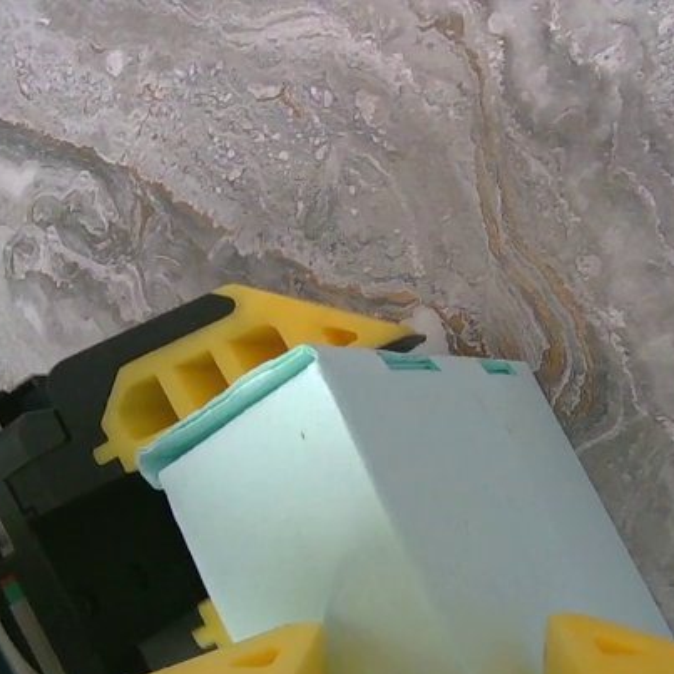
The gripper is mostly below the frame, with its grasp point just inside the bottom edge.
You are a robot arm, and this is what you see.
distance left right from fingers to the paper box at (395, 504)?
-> left by 0.6 cm
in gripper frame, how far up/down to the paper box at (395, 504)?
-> up by 2.0 cm
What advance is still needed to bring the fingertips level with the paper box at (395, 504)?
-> 0.7 cm
